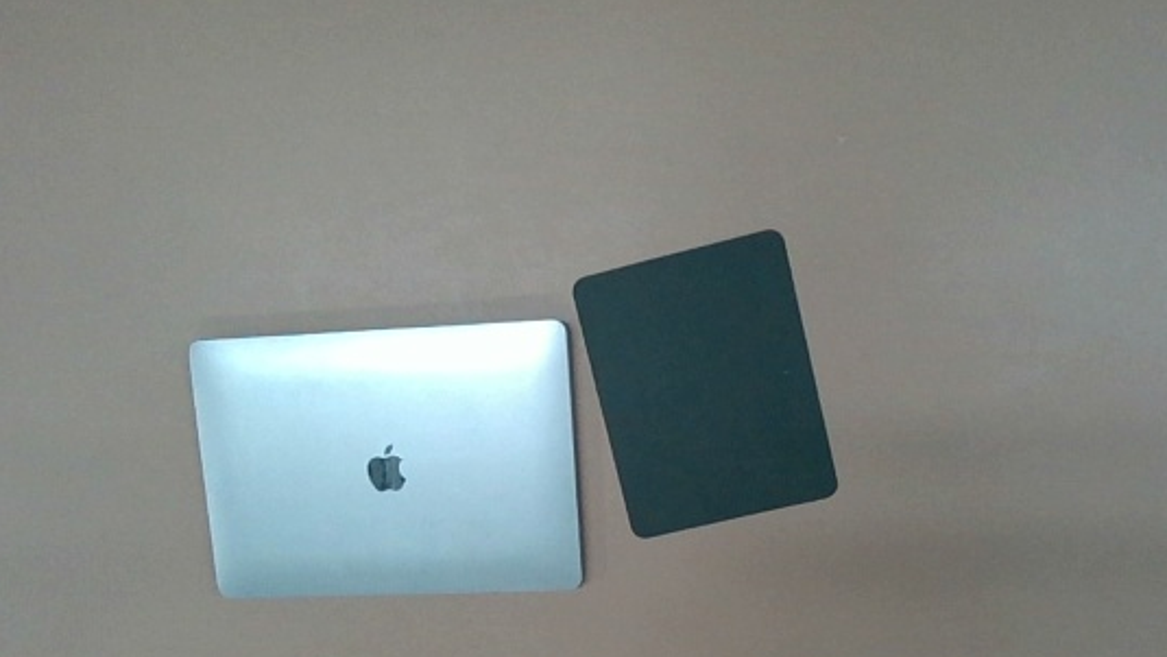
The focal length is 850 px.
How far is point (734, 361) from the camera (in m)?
0.647
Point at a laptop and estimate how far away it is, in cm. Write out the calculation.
Location: (391, 461)
Edge pixels: (203, 475), (571, 454)
Apparent span = √((571 − 203)² + (475 − 454)²) = 369 px
True span ≈ 30.2 cm
Distance from the camera = focal length × true span ÷ apparent span = 850 × 30.2 ÷ 369 = 69.6 cm
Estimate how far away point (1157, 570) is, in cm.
64.7
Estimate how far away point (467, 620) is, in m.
0.690
